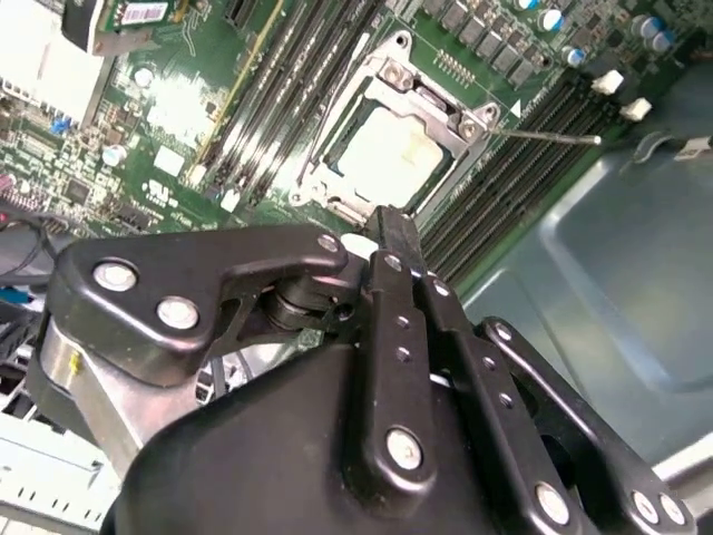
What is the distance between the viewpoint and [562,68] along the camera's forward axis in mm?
208

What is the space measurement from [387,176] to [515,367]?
14.1 centimetres

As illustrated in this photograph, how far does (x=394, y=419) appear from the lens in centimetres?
6.7

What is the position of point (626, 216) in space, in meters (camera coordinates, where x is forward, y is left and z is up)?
(0.200, -0.124, 0.022)

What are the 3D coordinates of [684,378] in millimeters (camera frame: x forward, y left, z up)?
(142, -108, -37)

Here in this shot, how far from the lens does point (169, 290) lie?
7.5 cm

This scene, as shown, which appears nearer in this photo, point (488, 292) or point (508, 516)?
point (508, 516)

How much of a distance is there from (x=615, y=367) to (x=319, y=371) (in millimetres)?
137

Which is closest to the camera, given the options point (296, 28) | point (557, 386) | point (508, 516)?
point (508, 516)

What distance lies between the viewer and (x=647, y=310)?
0.167 metres

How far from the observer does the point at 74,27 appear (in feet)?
0.464

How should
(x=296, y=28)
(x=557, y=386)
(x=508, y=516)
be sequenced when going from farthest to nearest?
1. (x=296, y=28)
2. (x=557, y=386)
3. (x=508, y=516)

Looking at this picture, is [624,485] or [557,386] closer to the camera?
[624,485]

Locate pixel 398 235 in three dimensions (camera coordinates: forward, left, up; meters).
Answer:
(0.146, -0.014, 0.010)

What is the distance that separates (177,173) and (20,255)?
0.379ft

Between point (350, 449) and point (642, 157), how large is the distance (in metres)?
0.212

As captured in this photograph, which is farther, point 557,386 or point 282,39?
point 282,39

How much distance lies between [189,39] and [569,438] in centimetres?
21.7

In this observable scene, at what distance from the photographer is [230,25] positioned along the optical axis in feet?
0.654

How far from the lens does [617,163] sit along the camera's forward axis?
222mm

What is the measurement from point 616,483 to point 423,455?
0.044 metres

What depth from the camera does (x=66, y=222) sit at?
0.252m

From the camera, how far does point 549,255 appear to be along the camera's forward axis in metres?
0.229
